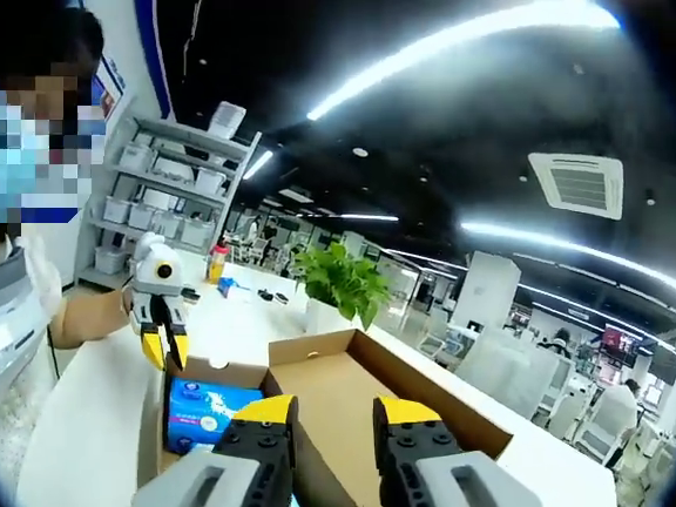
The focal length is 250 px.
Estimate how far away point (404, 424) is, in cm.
8.1
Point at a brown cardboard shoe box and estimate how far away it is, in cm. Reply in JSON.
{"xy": [336, 372], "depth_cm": 35.4}
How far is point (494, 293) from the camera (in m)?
4.68
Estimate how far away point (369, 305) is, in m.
0.79
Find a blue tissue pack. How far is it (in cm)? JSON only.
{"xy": [203, 410], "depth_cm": 23.5}
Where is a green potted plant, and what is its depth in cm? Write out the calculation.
Pixel: (346, 288)
Edge pixels: (307, 293), (385, 279)
Size in the image = √((385 − 307)² + (293 − 279)²) = 79 px
Actual size ≈ 26.2 cm
Depth = focal length × actual size ÷ size in the image = 250 × 26.2 ÷ 79 = 82.9 cm
